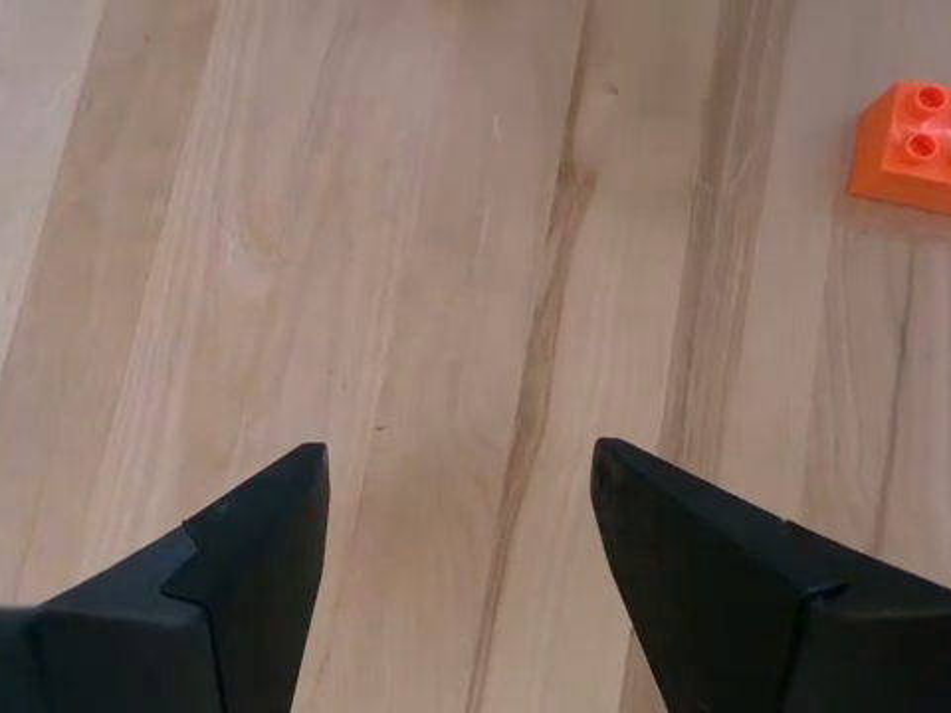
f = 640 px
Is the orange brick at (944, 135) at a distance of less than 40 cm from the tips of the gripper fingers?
Yes
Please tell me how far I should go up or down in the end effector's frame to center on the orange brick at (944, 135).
Up: 5.5 cm
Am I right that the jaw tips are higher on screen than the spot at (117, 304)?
No
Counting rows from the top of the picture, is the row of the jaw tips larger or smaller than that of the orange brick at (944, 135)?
Larger
